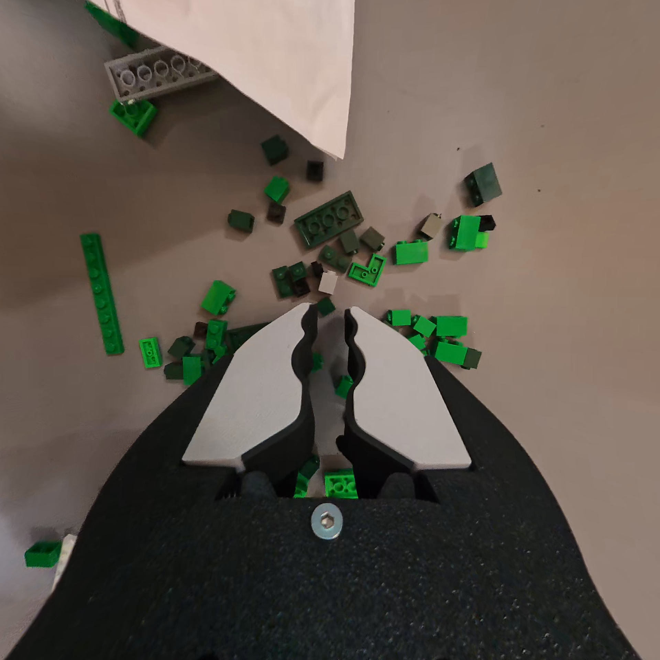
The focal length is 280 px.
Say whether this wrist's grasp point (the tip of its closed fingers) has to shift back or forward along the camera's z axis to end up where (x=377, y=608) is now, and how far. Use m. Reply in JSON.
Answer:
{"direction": "back", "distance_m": 0.103}

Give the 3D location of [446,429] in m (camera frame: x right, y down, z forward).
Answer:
(0.030, 0.025, 0.070)

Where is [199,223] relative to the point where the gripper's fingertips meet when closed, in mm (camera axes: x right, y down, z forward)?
(-68, -46, 2)

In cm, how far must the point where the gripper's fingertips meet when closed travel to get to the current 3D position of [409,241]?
5.6

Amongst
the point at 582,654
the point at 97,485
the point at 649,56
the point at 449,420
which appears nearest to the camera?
the point at 582,654

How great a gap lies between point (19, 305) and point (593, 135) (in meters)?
0.31

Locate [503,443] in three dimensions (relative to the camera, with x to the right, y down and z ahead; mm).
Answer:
(42, 28, 67)

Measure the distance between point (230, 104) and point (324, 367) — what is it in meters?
0.14

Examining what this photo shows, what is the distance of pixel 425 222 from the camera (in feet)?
0.45

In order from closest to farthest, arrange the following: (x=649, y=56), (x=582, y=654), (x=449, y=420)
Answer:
(x=582, y=654)
(x=449, y=420)
(x=649, y=56)

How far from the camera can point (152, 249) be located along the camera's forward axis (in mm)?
147

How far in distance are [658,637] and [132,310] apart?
0.39m

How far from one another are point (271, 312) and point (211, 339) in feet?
0.11

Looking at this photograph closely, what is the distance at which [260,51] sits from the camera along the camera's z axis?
0.298ft

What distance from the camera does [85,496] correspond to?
0.561 feet

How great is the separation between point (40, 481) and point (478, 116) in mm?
320

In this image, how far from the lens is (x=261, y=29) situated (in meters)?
0.09

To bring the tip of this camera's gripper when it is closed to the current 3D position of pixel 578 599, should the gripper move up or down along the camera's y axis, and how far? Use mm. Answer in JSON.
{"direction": "down", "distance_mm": 53}

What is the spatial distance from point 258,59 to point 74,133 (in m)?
0.12

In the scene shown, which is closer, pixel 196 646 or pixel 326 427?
pixel 196 646

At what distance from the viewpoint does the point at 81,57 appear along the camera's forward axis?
133 mm

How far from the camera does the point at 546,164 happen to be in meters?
0.14

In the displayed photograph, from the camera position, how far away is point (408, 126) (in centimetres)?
13.7

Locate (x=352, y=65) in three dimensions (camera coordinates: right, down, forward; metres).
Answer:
(0.011, -0.127, 0.133)

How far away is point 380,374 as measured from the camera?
0.09m

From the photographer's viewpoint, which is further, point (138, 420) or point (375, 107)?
point (138, 420)

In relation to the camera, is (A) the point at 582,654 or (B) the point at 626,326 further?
(B) the point at 626,326
